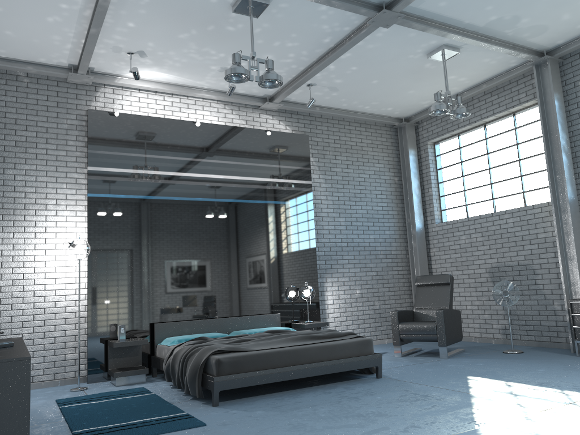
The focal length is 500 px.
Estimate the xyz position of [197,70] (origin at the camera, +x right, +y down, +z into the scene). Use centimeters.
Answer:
(-125, -199, 680)

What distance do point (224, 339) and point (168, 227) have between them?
1.95 meters

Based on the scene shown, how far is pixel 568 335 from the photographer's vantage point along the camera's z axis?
6.72m

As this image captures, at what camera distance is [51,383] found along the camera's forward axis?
6045 millimetres

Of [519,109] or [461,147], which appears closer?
[519,109]

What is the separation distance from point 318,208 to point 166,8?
4.06m

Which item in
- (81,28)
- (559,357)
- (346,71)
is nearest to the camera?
(81,28)

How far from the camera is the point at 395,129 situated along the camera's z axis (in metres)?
9.43

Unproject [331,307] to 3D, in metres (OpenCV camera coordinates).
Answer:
(0.68, 1.46, 8.15)

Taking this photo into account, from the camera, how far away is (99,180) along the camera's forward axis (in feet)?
21.5

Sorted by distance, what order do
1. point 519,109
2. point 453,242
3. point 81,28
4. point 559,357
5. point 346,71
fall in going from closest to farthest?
point 81,28, point 559,357, point 346,71, point 519,109, point 453,242

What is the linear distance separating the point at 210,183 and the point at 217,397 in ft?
11.6

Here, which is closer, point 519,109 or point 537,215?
point 537,215

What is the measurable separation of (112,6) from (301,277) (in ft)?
14.8

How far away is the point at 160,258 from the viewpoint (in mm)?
6773

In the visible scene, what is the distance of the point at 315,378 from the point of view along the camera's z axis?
18.5ft

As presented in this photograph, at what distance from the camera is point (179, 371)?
511 centimetres

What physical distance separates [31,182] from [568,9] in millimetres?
6746

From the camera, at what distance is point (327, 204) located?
8419 mm

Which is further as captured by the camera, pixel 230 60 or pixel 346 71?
pixel 346 71

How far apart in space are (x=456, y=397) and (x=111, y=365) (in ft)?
13.3

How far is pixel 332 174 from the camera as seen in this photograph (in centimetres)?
856

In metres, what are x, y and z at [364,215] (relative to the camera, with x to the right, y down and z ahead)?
(1.30, -0.03, 8.76)
